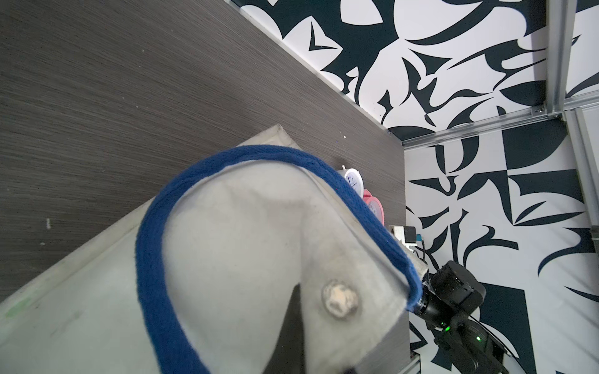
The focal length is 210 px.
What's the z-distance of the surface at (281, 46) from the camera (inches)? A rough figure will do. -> It's about 18 in away.
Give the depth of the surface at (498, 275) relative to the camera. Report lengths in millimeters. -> It's about 628 mm away.
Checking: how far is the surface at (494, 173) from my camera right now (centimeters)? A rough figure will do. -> 69 cm, roughly.
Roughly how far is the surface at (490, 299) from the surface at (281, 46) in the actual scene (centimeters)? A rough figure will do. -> About 88 cm.
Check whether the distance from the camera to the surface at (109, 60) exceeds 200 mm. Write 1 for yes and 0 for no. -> 1
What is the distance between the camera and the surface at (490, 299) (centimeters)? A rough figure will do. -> Maybe 63 cm.
